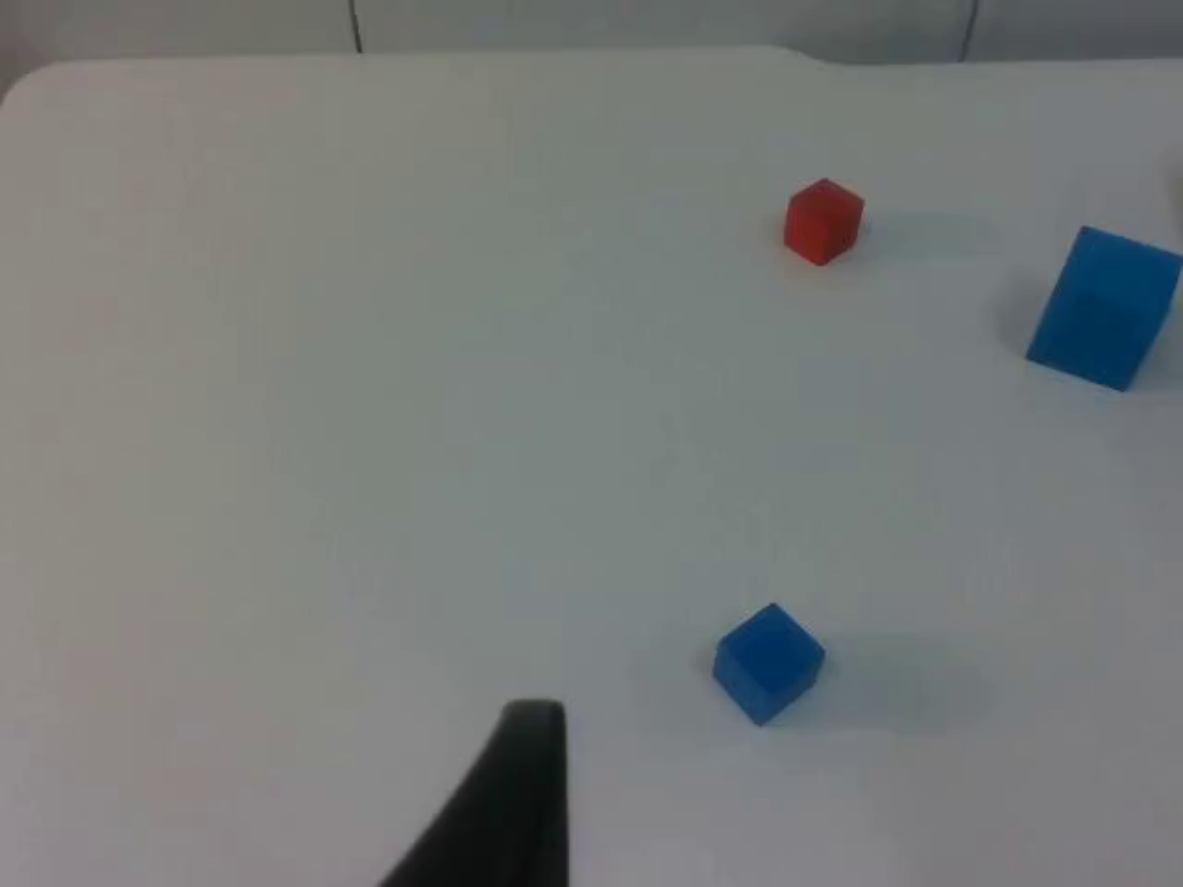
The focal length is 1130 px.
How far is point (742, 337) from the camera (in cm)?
56.6
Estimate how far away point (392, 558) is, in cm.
47.6
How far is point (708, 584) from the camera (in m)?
0.470
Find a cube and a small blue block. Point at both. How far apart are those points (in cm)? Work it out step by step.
Cube: pixel (823, 217), depth ≈ 58.2 cm
Small blue block: pixel (769, 660), depth ≈ 42.0 cm
Difference across the image ≈ 20.6 cm
Depth difference = 58.2 - 42.0 = 16.2 cm
Straight-line distance = √(difference across the image² + depth difference²) = √(20.6² + 16.2²) = 26.2 cm
